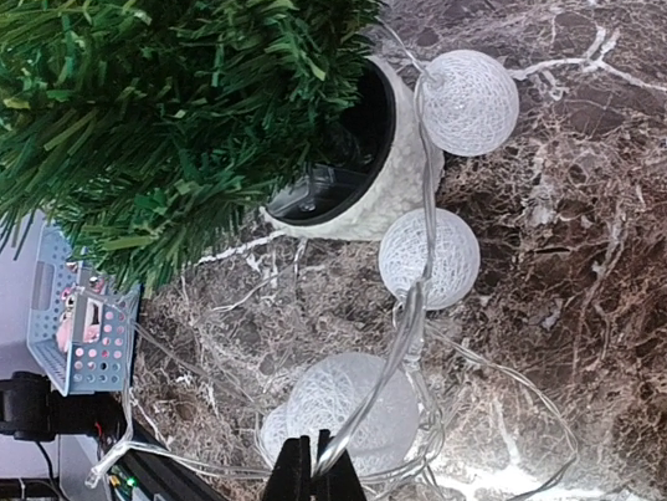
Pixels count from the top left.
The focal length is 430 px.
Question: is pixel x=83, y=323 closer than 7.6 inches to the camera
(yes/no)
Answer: No

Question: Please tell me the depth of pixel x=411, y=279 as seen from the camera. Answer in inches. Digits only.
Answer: 8.1

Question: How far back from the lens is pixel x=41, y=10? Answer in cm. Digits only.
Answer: 6.4

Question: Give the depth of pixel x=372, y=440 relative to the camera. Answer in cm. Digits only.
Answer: 13.1

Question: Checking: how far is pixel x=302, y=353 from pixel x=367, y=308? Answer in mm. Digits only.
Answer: 61

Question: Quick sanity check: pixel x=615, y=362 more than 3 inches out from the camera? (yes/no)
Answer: Yes

